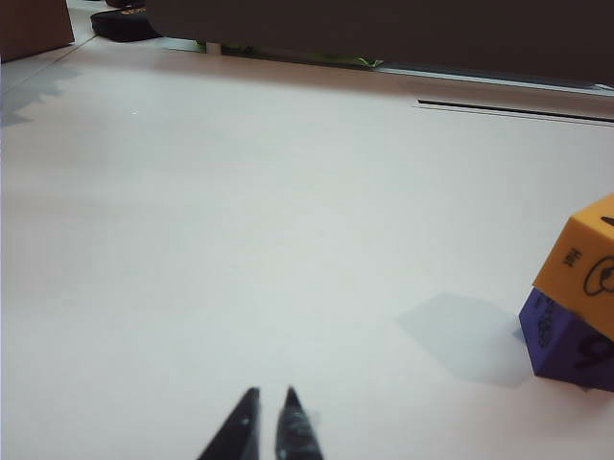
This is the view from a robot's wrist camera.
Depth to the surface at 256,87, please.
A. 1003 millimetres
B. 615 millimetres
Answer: B
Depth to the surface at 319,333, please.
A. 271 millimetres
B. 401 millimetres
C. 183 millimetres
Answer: A
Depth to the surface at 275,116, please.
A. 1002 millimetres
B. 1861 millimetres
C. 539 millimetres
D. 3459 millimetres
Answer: C
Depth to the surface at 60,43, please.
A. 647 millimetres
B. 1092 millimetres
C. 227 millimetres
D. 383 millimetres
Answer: A
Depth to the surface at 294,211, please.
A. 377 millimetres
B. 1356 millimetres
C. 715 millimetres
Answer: A
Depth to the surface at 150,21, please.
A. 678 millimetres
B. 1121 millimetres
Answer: A
